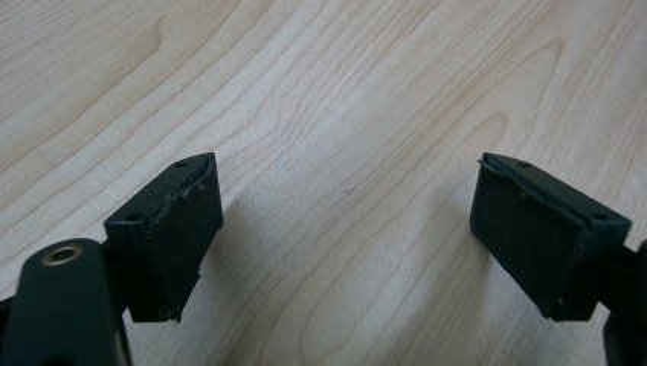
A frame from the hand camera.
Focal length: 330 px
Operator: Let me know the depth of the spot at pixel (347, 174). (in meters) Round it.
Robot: about 0.11 meters
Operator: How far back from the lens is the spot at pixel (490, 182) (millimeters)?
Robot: about 83 millimeters
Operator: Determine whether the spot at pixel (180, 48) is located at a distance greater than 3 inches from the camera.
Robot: yes
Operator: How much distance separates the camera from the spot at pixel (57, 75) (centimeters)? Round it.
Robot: about 13 centimeters
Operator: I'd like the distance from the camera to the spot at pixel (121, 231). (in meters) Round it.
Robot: about 0.06 meters
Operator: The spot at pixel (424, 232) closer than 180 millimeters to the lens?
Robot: yes
